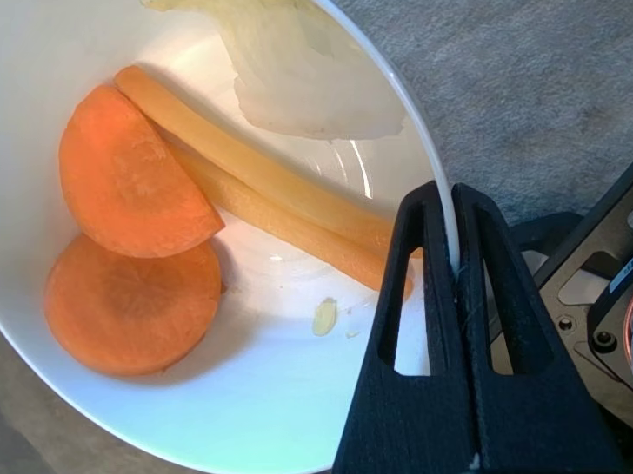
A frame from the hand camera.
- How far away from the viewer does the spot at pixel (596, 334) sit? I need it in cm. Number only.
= 25.7
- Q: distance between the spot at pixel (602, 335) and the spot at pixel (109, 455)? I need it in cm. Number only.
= 118.0
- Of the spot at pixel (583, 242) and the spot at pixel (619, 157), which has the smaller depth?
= spot at pixel (583, 242)
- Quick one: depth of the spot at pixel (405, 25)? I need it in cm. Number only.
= 72.7
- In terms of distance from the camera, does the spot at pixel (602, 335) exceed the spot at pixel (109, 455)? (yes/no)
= no
